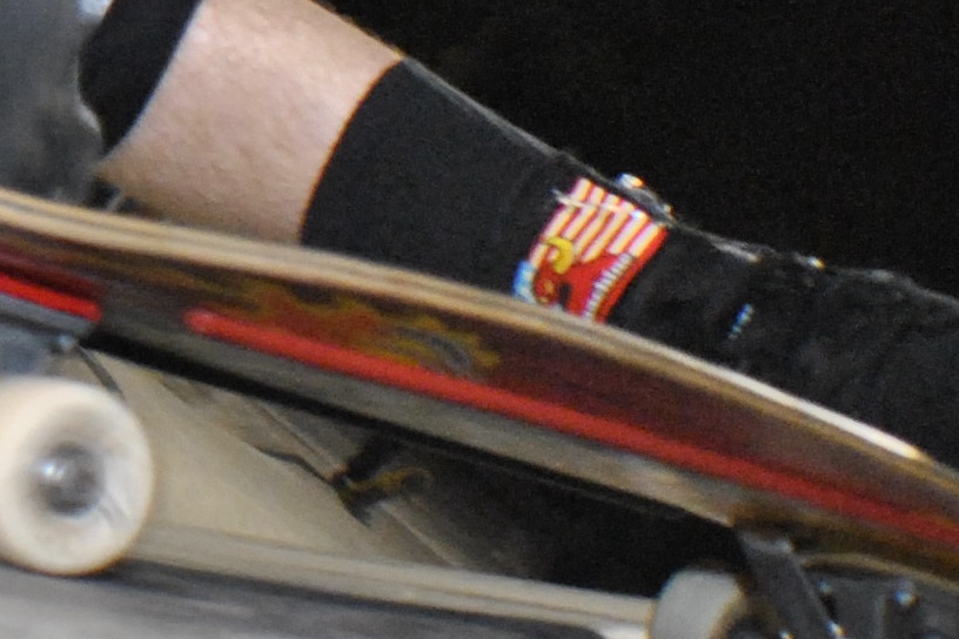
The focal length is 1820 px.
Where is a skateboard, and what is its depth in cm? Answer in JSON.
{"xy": [411, 370], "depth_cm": 63.0}
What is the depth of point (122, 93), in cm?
72.6
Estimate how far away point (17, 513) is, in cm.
56.8
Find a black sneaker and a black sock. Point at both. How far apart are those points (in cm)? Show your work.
Black sneaker: pixel (920, 363), depth ≈ 65.3 cm
Black sock: pixel (509, 212), depth ≈ 71.5 cm
Gap across the image ≈ 15.9 cm
Depth gap = 71.5 - 65.3 = 6.2 cm
Total distance = sqrt(gap across the image^2 + depth gap^2) = sqrt(15.9^2 + 6.2^2) = 17.1 cm
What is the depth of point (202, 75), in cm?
74.3
